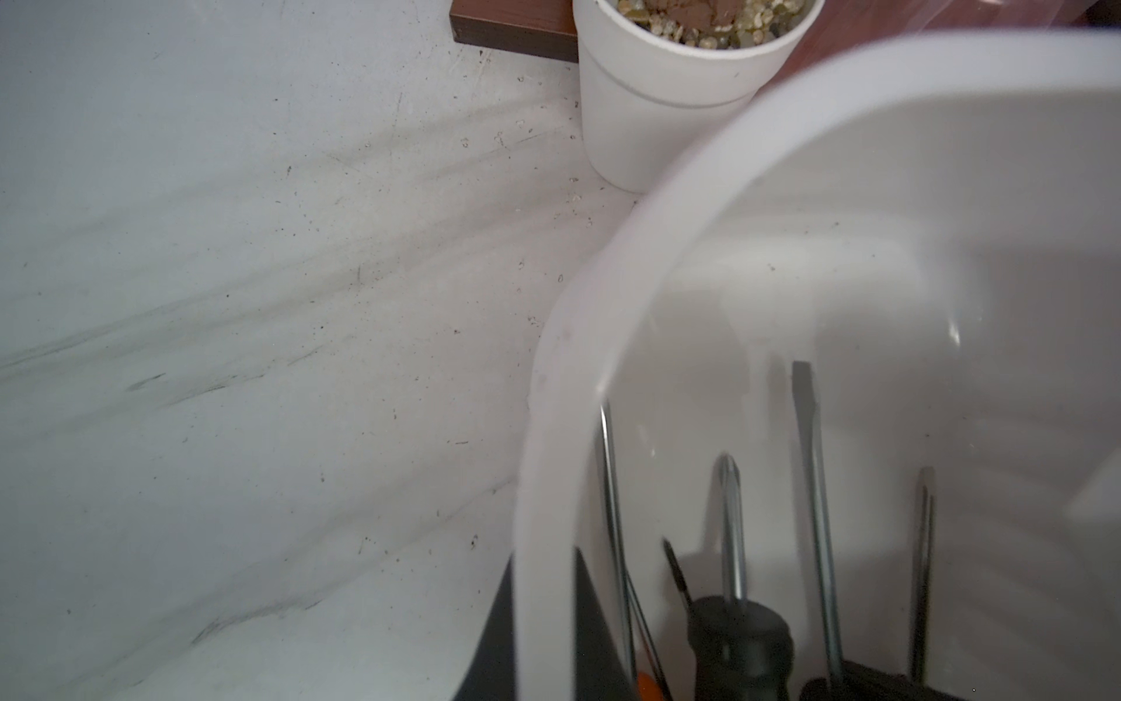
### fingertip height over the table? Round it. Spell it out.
Eight centimetres

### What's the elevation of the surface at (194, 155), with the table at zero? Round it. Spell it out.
Zero centimetres

